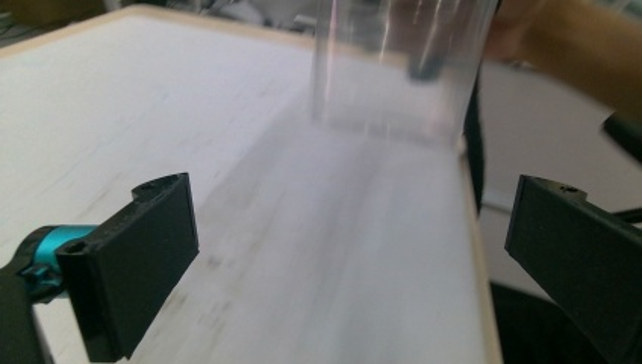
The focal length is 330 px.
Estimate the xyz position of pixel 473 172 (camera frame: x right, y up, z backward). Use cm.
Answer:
(14.6, 1.0, -31.5)

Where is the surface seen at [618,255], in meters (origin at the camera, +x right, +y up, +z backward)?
(0.057, -0.014, -0.063)

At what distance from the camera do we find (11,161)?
0.813 feet

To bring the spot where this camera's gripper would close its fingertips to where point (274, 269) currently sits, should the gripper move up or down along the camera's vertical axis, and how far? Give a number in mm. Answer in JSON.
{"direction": "down", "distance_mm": 47}

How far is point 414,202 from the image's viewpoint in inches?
10.64

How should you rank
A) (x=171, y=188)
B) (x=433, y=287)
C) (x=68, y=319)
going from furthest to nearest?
(x=433, y=287)
(x=68, y=319)
(x=171, y=188)

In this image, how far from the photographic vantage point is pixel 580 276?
0.070 metres

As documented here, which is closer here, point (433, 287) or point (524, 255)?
point (524, 255)

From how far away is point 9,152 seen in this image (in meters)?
0.254

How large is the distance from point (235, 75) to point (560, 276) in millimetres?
402

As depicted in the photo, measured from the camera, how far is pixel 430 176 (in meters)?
0.300

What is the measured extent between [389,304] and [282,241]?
79mm

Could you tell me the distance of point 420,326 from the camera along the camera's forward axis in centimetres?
18.8

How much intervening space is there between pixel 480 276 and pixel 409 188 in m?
0.091

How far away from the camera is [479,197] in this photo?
0.942 feet

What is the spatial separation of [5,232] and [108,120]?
13.5 centimetres

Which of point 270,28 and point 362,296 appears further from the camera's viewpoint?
point 270,28

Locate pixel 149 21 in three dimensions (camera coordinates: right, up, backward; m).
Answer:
(-0.272, 0.253, -0.515)

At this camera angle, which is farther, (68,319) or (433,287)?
(433,287)

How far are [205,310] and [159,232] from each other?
4.89 inches

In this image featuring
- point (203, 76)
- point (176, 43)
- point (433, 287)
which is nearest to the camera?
point (433, 287)

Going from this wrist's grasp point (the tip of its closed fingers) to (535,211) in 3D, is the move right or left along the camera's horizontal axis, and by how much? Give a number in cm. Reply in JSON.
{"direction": "right", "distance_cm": 4.5}

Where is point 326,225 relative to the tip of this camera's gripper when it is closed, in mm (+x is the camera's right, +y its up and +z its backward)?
(-6, -24, -125)

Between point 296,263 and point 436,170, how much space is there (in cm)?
17.1

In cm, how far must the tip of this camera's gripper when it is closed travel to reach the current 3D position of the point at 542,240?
5.6

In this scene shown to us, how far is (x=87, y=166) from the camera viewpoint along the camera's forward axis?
0.254 m

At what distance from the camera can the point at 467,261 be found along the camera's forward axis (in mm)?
229
